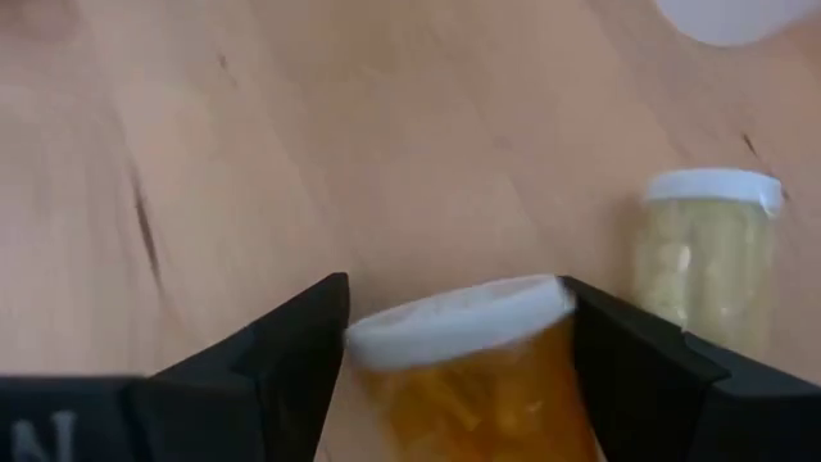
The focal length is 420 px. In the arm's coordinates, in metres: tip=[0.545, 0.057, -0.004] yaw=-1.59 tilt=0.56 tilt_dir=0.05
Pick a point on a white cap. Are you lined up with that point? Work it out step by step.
White cap: pixel (462, 324)
Spot straight below the gripper: (448, 301)
Error right in the picture ~ 0.002 m
Error up in the picture ~ -0.006 m
Picture right, in the arm's axes = (cos(yaw), sin(yaw)) = (cos(-1.59), sin(-1.59)) = (-0.019, -1.000)
Picture up, in the arm's axes = (-sin(yaw), cos(yaw)) = (1.000, -0.019)
Move = error right * picture right + error up * picture up = 0.002 * (-0.019, -1.000) + (-0.006) * (1.000, -0.019) = (-0.006, -0.002) m
Target = tip + move = (0.545, 0.057) + (-0.006, -0.002) = (0.539, 0.055) m
Distance to move = sqrt((-0.006)**2 + (-0.002)**2) = 0.006 m
Lined up (within 0.02 m)? 0.006 < 0.02, so yes
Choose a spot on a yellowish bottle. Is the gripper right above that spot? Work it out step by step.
Yellowish bottle: pixel (710, 257)
Spot straight below the gripper: (448, 301)
Error right in the picture ~ 0.057 m
Error up in the picture ~ 0.009 m
Picture right, in the arm's axes = (cos(yaw), sin(yaw)) = (cos(-1.59), sin(-1.59)) = (-0.019, -1.000)
Picture up, in the arm's axes = (-sin(yaw), cos(yaw)) = (1.000, -0.019)
Move = error right * picture right + error up * picture up = 0.057 * (-0.019, -1.000) + 0.009 * (1.000, -0.019) = (0.008, -0.057) m
Target = tip + move = (0.545, 0.057) + (0.008, -0.057) = (0.553, 0.000) m
Distance to move = sqrt(0.008**2 + (-0.057)**2) = 0.058 m
Lined up (within 0.02 m)? 0.058 >= 0.02, so no
